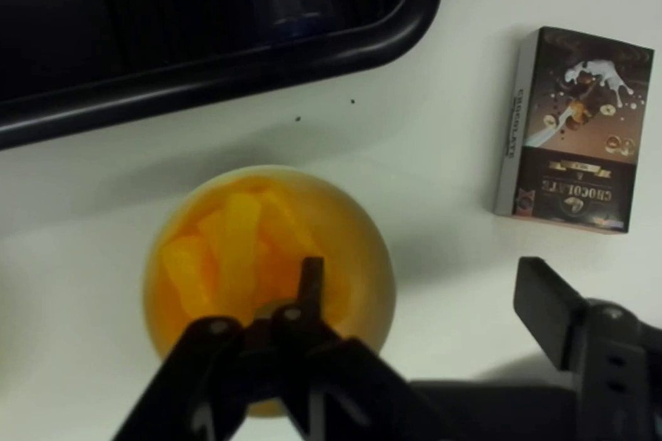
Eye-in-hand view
Determine the physical width of the chocolate box. (in mm) Roughly is fine.
52

How far into the scene is the black-rimmed container, counting from the camera? (in mm) Roughly is fine.
157

Need the chocolate box's length. (in mm) Roughly is fine.
77

Need depth of the chocolate box from the camera. (in mm) Roughly is fine.
185

